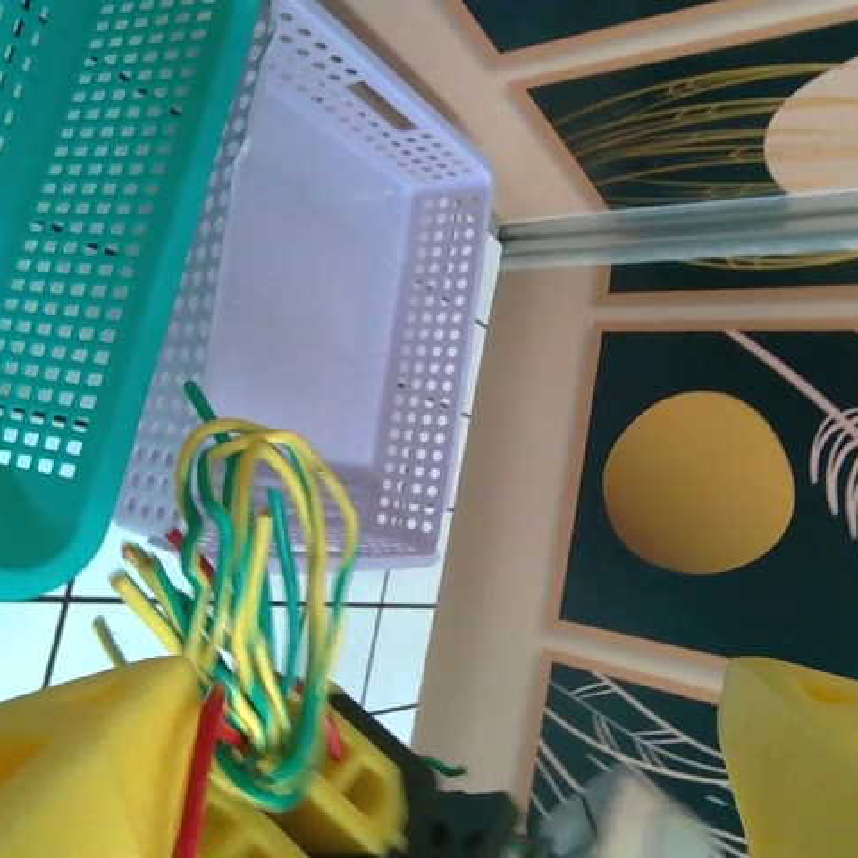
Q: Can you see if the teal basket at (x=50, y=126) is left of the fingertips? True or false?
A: true
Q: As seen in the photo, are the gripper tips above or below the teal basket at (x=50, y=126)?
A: below
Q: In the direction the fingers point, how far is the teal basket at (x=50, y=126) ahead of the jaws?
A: 12.9 in
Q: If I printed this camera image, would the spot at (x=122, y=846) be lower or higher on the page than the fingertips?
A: lower
